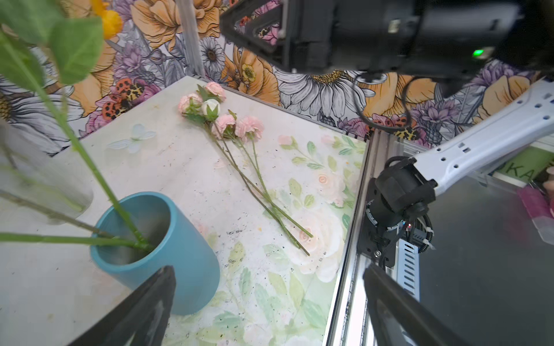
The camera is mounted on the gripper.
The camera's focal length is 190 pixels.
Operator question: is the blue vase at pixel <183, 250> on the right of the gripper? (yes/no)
No.
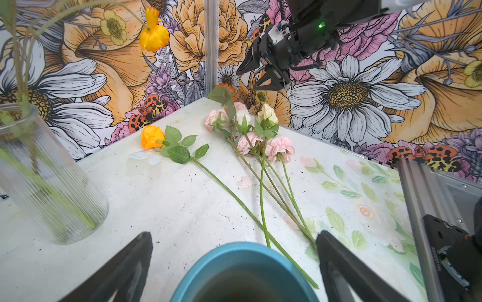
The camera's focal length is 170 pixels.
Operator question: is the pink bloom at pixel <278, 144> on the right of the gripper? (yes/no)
Yes.
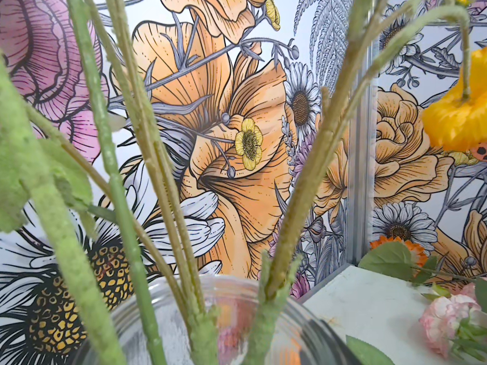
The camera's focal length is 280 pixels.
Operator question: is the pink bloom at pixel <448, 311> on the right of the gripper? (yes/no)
Yes.
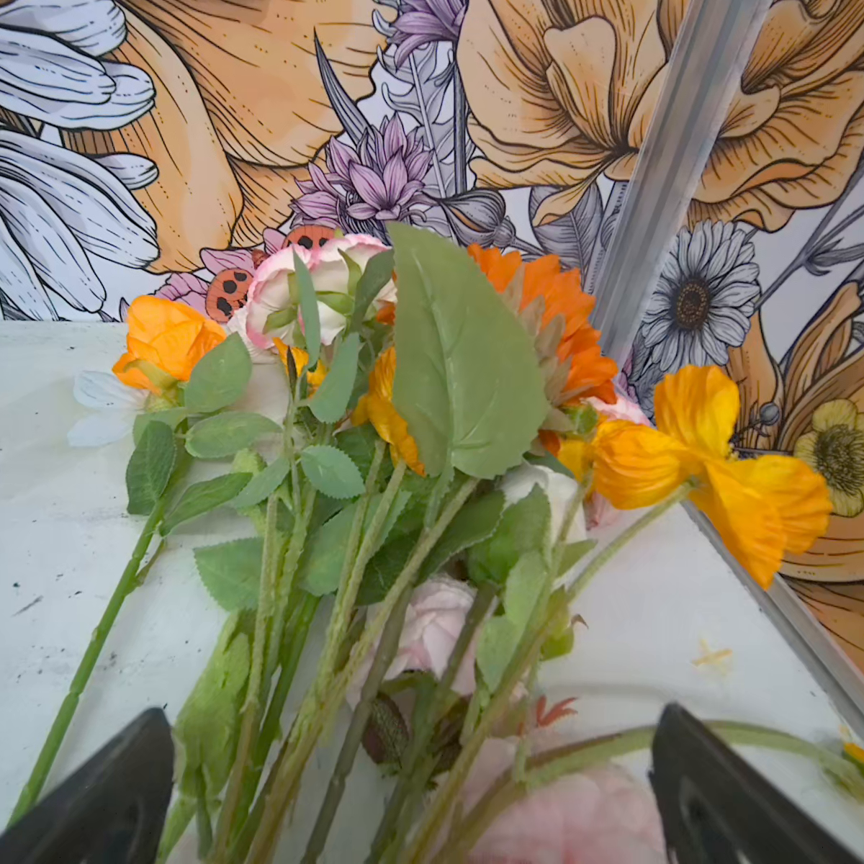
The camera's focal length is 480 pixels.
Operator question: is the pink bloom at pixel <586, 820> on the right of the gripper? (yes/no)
Yes.
